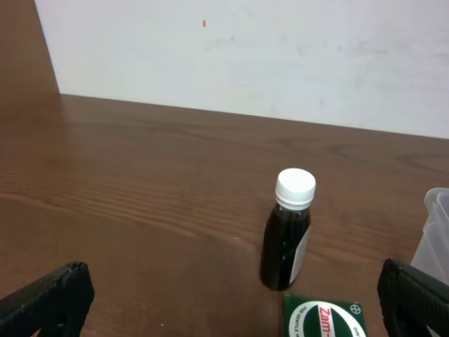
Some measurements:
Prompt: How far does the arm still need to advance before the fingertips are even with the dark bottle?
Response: 12.8 cm or so.

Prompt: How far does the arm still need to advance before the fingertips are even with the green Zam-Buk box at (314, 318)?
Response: 8.4 cm or so.

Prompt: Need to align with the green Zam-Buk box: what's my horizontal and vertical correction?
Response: 6.5 cm to the right and 12.9 cm down.

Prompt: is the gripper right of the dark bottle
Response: No.

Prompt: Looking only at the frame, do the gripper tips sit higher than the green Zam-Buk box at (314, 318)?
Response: Yes.

